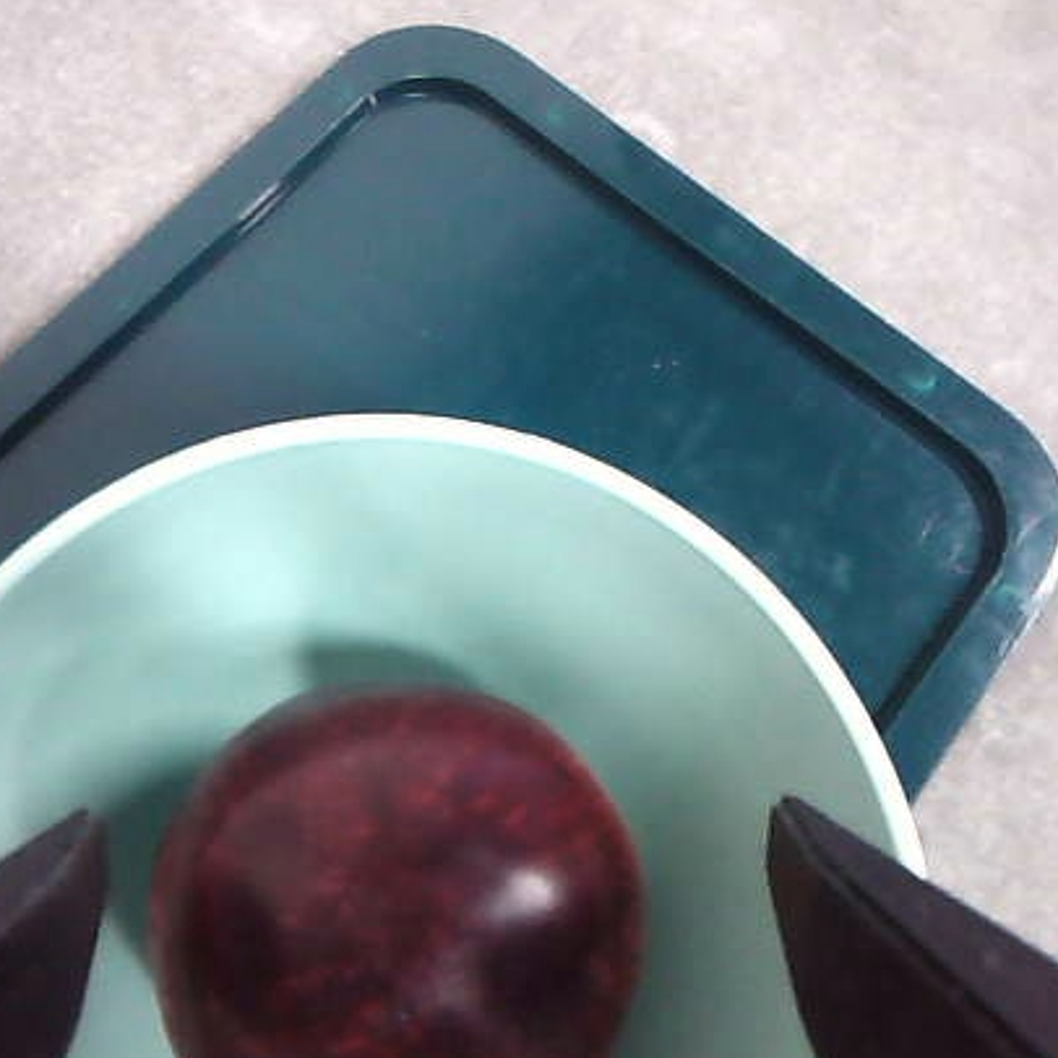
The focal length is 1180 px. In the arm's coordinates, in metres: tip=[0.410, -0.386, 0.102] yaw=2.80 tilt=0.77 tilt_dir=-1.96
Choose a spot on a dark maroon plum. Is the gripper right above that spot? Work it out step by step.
Dark maroon plum: pixel (402, 918)
Going straight down, the gripper lands at: (447, 853)
Offset right in the picture ≈ -0.005 m
Offset up in the picture ≈ -0.007 m
Picture right, in the arm's axes = (cos(yaw), sin(yaw)) = (cos(2.80), sin(2.80)) = (-0.942, 0.335)
Picture up, in the arm's axes = (-sin(yaw), cos(yaw)) = (-0.335, -0.942)
Move = offset right × picture right + offset up × picture up = -0.005 × (-0.942, 0.335) + (-0.007) × (-0.335, -0.942) = (0.007, 0.005) m
Target = tip + move = (0.410, -0.386) + (0.007, 0.005) = (0.417, -0.381) m
Distance to move = √(0.007² + 0.005²) = 0.009 m
Lined up (within 0.02 m)? 0.009 < 0.02, so yes
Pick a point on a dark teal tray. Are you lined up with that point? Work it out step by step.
Dark teal tray: pixel (631, 319)
Going straight down, the gripper lands at: (447, 853)
Offset right in the picture ≈ 0.037 m
Offset up in the picture ≈ 0.109 m
Picture right, in the arm's axes = (cos(yaw), sin(yaw)) = (cos(2.80), sin(2.80)) = (-0.942, 0.335)
Picture up, in the arm's axes = (-sin(yaw), cos(yaw)) = (-0.335, -0.942)
Move = offset right × picture right + offset up × picture up = 0.037 × (-0.942, 0.335) + 0.109 × (-0.335, -0.942) = (-0.071, -0.090) m
Target = tip + move = (0.410, -0.386) + (-0.071, -0.090) = (0.339, -0.476) m
Distance to move = √((-0.071)² + (-0.090)²) = 0.115 m
Lined up (within 0.02 m)? 0.115 ≥ 0.02, so no
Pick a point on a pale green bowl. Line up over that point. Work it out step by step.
Pale green bowl: pixel (373, 540)
Going straight down, the gripper lands at: (447, 853)
Offset right in the picture ≈ -0.010 m
Offset up in the picture ≈ 0.049 m
Picture right, in the arm's axes = (cos(yaw), sin(yaw)) = (cos(2.80), sin(2.80)) = (-0.942, 0.335)
Picture up, in the arm's axes = (-sin(yaw), cos(yaw)) = (-0.335, -0.942)
Move = offset right × picture right + offset up × picture up = -0.010 × (-0.942, 0.335) + 0.049 × (-0.335, -0.942) = (-0.007, -0.050) m
Target = tip + move = (0.410, -0.386) + (-0.007, -0.050) = (0.403, -0.436) m
Distance to move = √((-0.007)² + (-0.050)²) = 0.050 m
Lined up to begin with (within 0.02 m)? 0.050 ≥ 0.02, so no
